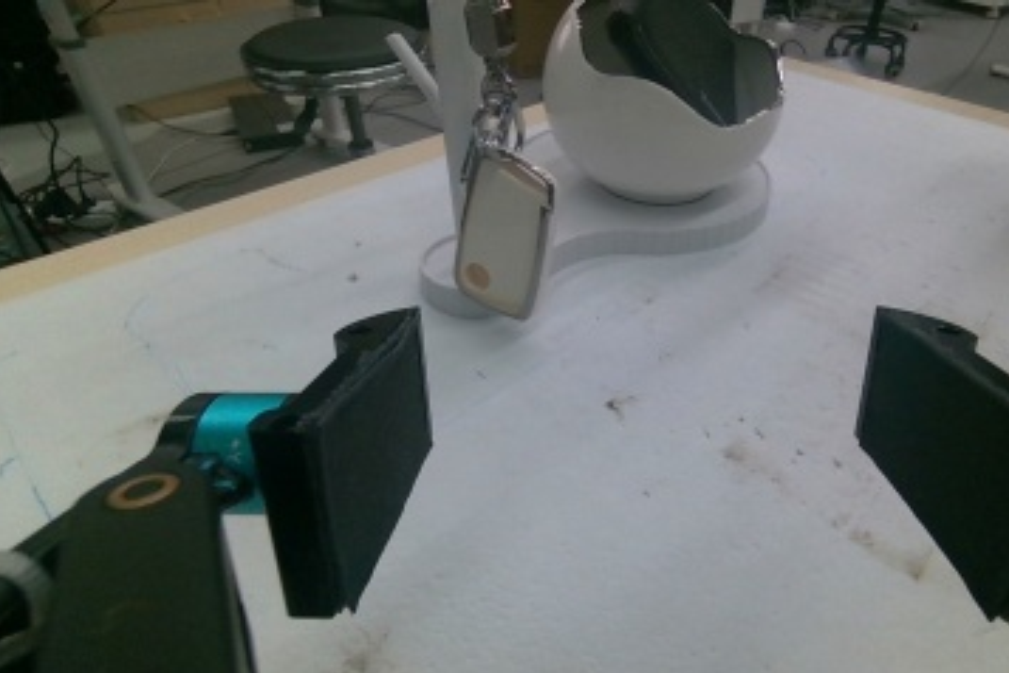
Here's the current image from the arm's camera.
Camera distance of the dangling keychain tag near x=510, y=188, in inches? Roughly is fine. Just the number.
10
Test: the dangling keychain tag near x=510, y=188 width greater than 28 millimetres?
Yes
